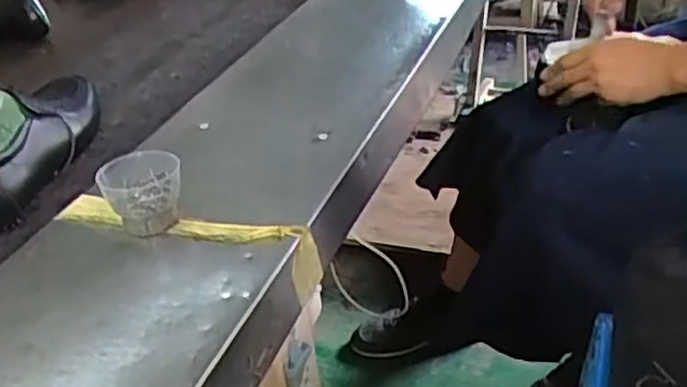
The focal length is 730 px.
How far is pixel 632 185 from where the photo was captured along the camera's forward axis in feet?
3.00

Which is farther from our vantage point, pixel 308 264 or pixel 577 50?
pixel 577 50

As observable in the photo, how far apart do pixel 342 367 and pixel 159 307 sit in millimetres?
927

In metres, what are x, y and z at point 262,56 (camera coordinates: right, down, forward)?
(-0.098, -0.165, 0.876)

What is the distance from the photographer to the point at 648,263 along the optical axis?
72.0cm

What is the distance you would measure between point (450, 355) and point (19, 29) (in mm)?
920

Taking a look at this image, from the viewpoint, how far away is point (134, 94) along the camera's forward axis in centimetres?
95.4

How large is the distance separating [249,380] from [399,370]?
35.96 inches

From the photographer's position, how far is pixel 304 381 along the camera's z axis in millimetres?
908

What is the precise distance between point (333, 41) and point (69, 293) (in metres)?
0.49

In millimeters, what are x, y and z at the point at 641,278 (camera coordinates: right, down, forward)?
(291, 83, 712)

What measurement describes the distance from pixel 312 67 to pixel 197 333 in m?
0.47

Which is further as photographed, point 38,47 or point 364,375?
point 364,375

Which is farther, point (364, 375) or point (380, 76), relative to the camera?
point (364, 375)

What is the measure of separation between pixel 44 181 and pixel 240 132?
0.20m

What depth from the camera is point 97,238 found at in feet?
1.93

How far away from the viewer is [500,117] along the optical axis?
1066mm

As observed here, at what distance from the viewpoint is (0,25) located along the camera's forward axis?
1.14m

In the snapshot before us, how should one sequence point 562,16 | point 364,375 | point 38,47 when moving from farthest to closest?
point 562,16
point 364,375
point 38,47

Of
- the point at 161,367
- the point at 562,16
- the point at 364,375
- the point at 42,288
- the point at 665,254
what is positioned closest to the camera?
the point at 161,367

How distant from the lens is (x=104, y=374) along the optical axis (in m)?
0.46

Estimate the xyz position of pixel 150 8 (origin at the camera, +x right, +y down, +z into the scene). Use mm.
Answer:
(-336, -322, 1271)

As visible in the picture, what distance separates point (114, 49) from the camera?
42.94 inches
